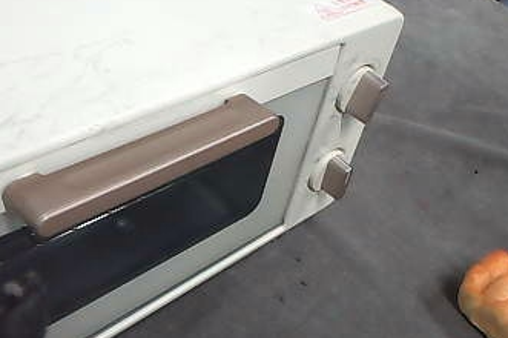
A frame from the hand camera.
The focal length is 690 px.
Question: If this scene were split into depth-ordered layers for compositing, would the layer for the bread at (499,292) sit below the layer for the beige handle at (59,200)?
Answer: yes

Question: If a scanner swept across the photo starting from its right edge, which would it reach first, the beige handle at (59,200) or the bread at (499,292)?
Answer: the bread

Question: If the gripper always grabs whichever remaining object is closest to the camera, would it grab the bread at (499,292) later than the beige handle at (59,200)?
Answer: yes

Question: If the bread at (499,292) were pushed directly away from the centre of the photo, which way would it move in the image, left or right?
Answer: right

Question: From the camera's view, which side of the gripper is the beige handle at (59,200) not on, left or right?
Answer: right

